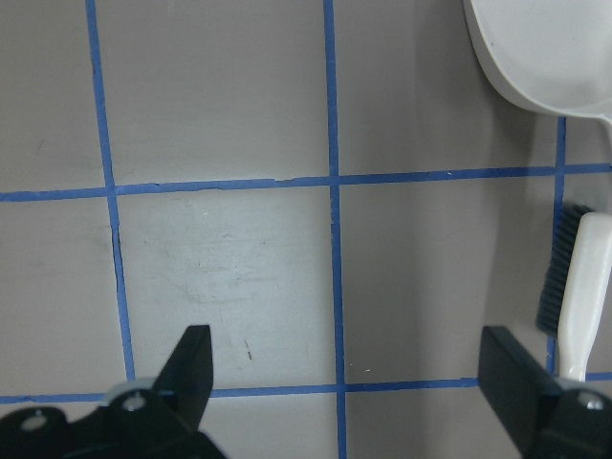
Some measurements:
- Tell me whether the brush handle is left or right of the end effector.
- right
